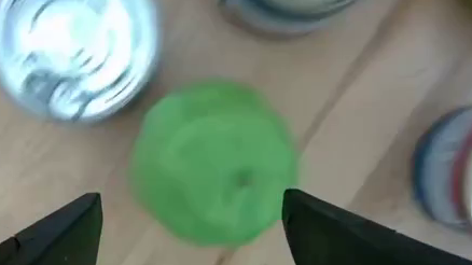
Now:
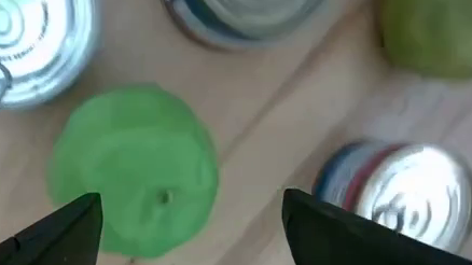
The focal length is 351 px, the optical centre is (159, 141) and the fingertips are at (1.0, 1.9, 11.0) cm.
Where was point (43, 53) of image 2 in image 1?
[113, 67]
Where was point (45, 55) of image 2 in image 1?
[116, 68]
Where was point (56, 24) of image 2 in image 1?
[122, 40]
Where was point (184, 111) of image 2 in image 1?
[253, 97]
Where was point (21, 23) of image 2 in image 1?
[91, 45]
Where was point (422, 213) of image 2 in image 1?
out of view
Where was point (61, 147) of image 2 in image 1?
[139, 148]
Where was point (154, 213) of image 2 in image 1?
[235, 196]
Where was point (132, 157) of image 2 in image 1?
[207, 144]
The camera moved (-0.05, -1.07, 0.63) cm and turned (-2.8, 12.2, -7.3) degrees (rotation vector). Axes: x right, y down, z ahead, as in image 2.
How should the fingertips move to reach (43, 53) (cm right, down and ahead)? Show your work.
Same point in image 1: (113, 67)
Lens distortion: small
Without the rotation = (113, 67) rotated by (2.8, -12.2, 7.3) degrees = (44, 34)
Disparity in y = 34 - 53 = -19 px
Pixels from centre = 34 - 141 = -107 px
Depth = (focal length · move down - pixels from centre · move ahead) / disparity = (351 · (-1.07) - (-107) · 0.63) / (-19) = (-375.57 - (-67.41)) / (-19) = -308.16 / (-19) = 16.2 cm
Right of the camera = (x - centre x) · depth / focal length = (43 - 159) · 16.2 / 351 = -5.4 cm
Down from the camera = (y - centre y) · depth / focal length = (53 - 141) · 16.2 / 351 = -4.1 cm
Offset = (right, down, depth) - fingertips = (-5.4, -4.1, 16.2) - (1.0, 1.9, 11.0) = (-6.4, -6.0, 5.2) cm
Would closing now pinch that exact spot? no
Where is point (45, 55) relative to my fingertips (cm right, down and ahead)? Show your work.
Same point in image 1: (116, 68)
Lens distortion: small
Without the rotation = (116, 68) rotated by (2.8, -12.2, 7.3) degrees = (48, 36)
Disparity in y = 36 - 55 = -19 px
Pixels from centre = 36 - 141 = -105 px
Depth = (focal length · move down - pixels from centre · move ahead) / disparity = (351 · (-1.07) - (-105) · 0.63) / (-19) = (-375.57 - (-66.15)) / (-19) = -309.42 / (-19) = 16.3 cm
Right of the camera = (x - centre x) · depth / focal length = (45 - 159) · 16.3 / 351 = -5.3 cm
Down from the camera = (y - centre y) · depth / focal length = (55 - 141) · 16.3 / 351 = -4.0 cm
Offset = (right, down, depth) - fingertips = (-5.3, -4.0, 16.3) - (1.0, 1.9, 11.0) = (-6.3, -5.9, 5.3) cm
Would closing now pinch that exact spot? no
